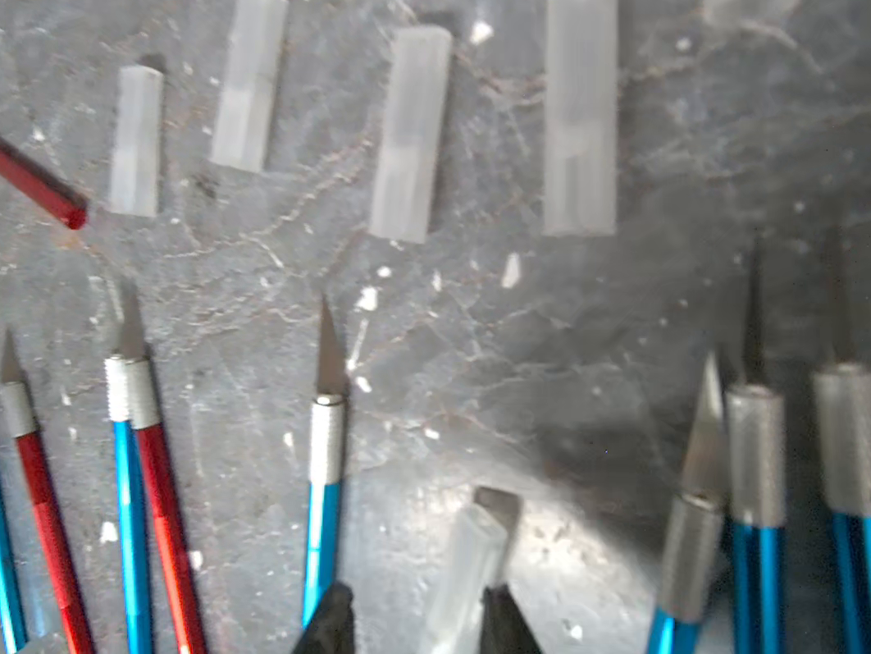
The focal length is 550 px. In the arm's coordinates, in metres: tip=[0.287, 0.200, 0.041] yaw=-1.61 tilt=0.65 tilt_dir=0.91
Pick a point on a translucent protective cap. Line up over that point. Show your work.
Translucent protective cap: pixel (421, 48)
Going straight down, the gripper lands at: (500, 530)
Offset right in the picture ≈ -0.017 m
Offset up in the picture ≈ 0.096 m
Picture right, in the arm's axes = (cos(yaw), sin(yaw)) = (cos(-1.61), sin(-1.61)) = (-0.039, -0.999)
Picture up, in the arm's axes = (-sin(yaw), cos(yaw)) = (0.999, -0.039)
Move = offset right * picture right + offset up * picture up = -0.017 * (-0.039, -0.999) + 0.096 * (0.999, -0.039) = (0.097, 0.013) m
Goal = tip + move = (0.287, 0.200) + (0.097, 0.013) = (0.384, 0.213) m
Length of the move = sqrt(0.097^2 + 0.013^2) = 0.098 m
Already lined up (within 0.02 m)? 0.098 >= 0.02, so no
